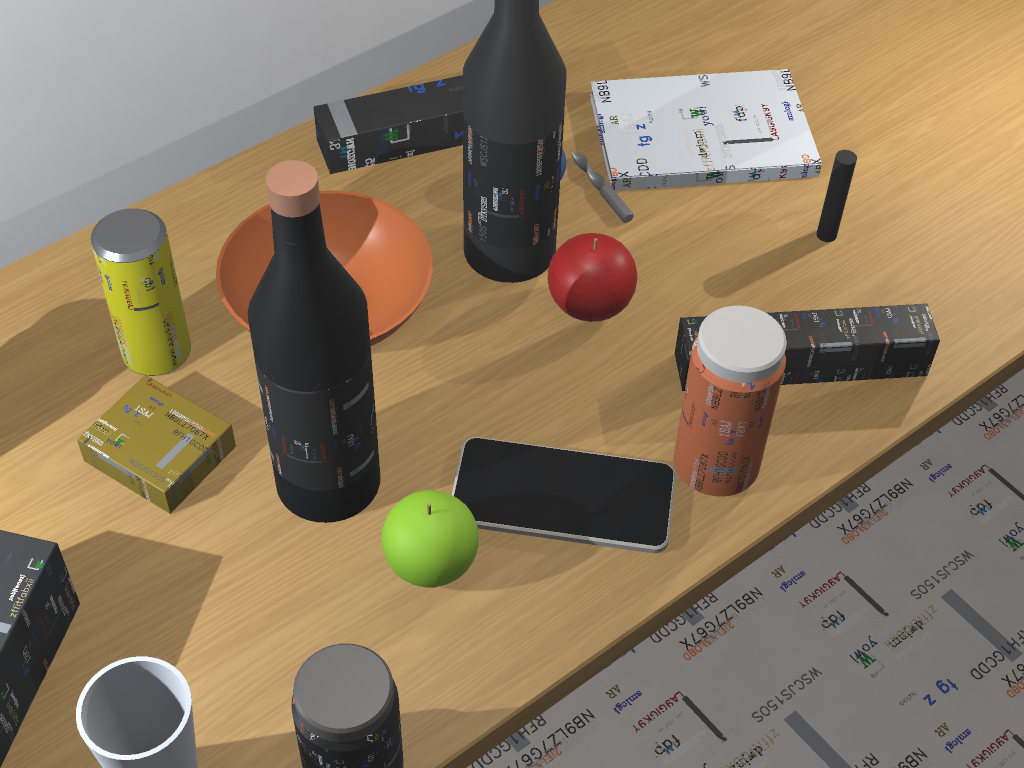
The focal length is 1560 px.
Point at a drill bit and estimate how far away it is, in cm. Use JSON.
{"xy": [604, 188], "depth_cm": 132.0}
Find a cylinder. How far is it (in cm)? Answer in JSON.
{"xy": [836, 195], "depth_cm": 125.9}
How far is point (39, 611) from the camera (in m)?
1.00
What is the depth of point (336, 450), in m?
1.05
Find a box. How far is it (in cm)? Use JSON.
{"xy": [157, 443], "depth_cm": 112.1}
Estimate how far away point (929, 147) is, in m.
1.38
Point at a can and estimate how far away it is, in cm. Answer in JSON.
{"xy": [141, 290], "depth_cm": 111.7}
